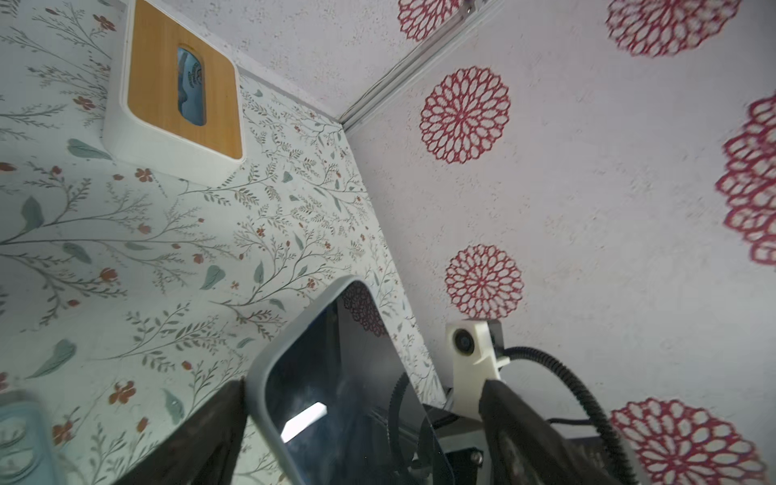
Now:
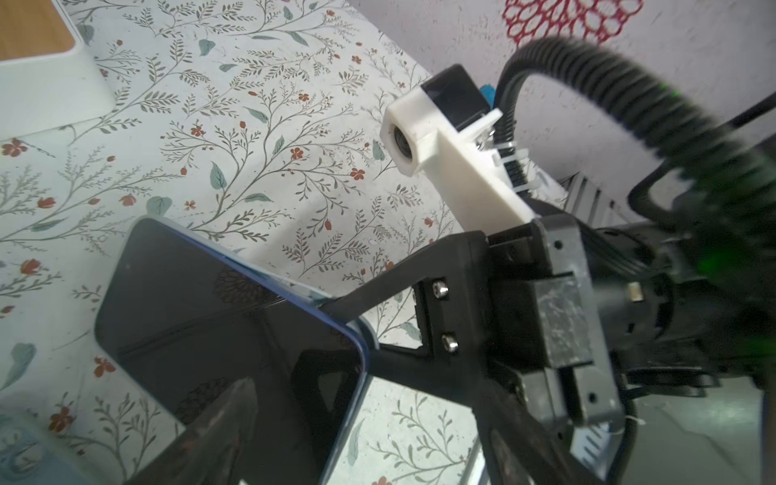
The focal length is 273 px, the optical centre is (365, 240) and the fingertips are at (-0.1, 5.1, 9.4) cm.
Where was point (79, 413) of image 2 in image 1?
[78, 433]
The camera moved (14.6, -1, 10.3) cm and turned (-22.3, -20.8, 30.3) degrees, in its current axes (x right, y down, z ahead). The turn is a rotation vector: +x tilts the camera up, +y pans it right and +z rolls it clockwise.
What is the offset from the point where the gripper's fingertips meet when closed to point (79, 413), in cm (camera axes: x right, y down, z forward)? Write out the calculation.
Same point in image 1: (78, 433)
Lens distortion: small
Corrected for the turn = (78, 433) rotated by (22.3, 20.8, -30.3) degrees = (324, 340)
Disparity in x = 324 - 79 = 245 px
Pixels from centre = 324 - 365 = -41 px
Depth = (focal length * move right - pixels from centre * move ahead) / disparity = (273 * 14.6 - (-41) * 10.3) / 245 = (3985.8 - (-422.3)) / 245 = 4408.1 / 245 = 18.0 cm
Right of the camera: about -18.9 cm
Down from the camera: about 10.8 cm
Offset = (right, down, depth) - fingertips = (-18.9, 10.8, 18.0) - (-0.1, 5.1, 9.4) = (-18.8, 5.7, 8.6) cm
Between the fingers? no
